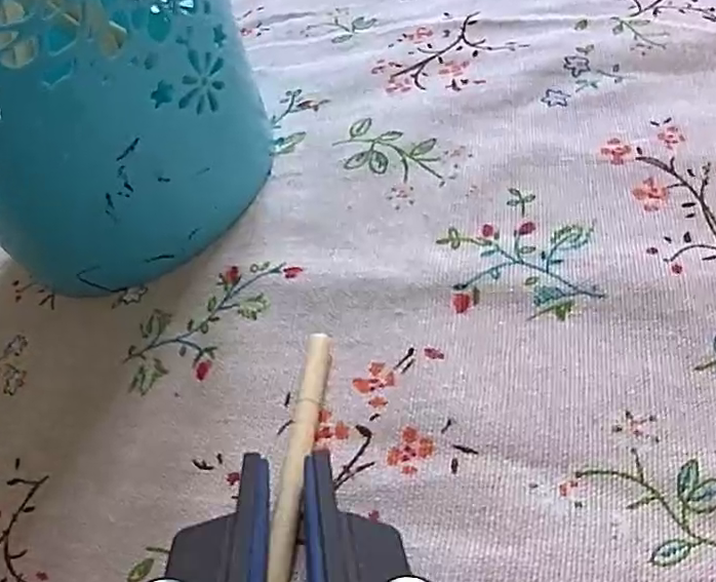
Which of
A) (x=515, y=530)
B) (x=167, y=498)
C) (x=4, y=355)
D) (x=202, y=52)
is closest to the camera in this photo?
(x=515, y=530)

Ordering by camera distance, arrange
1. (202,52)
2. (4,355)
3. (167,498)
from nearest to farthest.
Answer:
(167,498), (202,52), (4,355)

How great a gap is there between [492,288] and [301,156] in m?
0.09

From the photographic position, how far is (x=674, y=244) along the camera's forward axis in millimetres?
143

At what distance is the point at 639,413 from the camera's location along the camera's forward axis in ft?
0.39

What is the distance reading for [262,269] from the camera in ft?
0.57

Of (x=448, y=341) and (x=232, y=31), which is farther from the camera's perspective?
(x=232, y=31)

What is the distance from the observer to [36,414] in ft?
0.53

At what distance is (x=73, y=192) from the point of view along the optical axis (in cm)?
15.3

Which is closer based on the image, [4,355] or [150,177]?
[150,177]

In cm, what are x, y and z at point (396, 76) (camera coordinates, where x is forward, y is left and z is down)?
(21.8, -1.5, -7.7)

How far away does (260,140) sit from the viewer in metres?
0.20

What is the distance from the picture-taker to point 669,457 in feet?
0.37

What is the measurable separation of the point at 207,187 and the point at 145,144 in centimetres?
2.7

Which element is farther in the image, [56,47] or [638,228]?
[638,228]

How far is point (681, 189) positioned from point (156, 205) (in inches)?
5.68

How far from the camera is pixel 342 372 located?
147 mm

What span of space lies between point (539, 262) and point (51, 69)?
0.12 metres

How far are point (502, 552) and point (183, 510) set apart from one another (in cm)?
7.1

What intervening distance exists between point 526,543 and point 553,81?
14.7 cm

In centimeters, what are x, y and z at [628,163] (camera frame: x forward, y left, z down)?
(16.4, -7.7, -3.6)

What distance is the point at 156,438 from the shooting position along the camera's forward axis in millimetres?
147

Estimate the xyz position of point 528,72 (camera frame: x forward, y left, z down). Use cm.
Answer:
(19.8, -5.8, -7.3)
